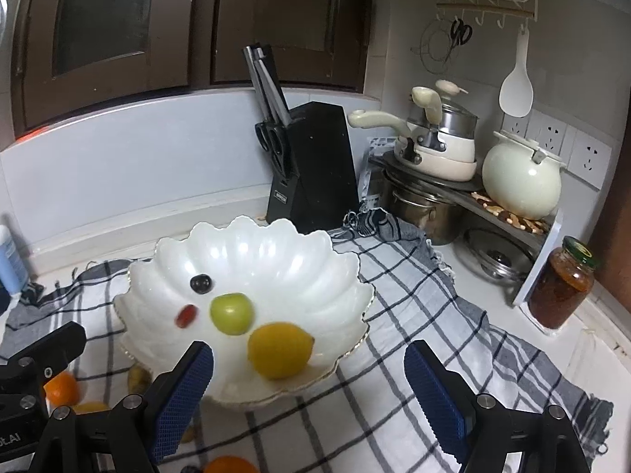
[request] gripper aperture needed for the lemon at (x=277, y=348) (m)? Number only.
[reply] 0.063
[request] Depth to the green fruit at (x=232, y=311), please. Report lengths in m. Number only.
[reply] 0.302
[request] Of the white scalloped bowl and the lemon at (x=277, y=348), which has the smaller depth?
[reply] lemon
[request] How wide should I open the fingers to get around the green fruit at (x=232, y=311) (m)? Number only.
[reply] 0.052
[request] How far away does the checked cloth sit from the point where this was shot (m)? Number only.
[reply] 0.208
